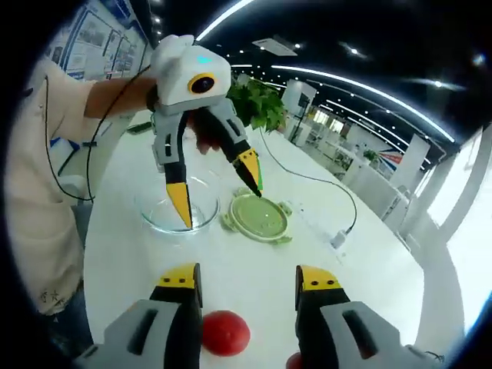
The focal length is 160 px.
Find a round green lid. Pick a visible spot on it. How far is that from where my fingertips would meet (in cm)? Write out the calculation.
Where the fingertips would meet: at (268, 256), depth ≈ 12.8 cm
Round green lid: at (260, 215), depth ≈ 42.7 cm
Ahead = object depth − fingertip depth = 42.7 − 12.8 = 29.9 cm
Right of the fingertips ≈ 0.2 cm
Down from the fingertips ≈ 1.3 cm
Straight-line distance = √(ahead² + right² + down²) = √(29.9² + 0.2² + 1.3²) = 29.9 cm
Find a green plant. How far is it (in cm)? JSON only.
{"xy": [258, 105], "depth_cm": 57.9}
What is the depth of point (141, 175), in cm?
37.3
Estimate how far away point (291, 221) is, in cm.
45.5
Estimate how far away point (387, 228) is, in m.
0.697
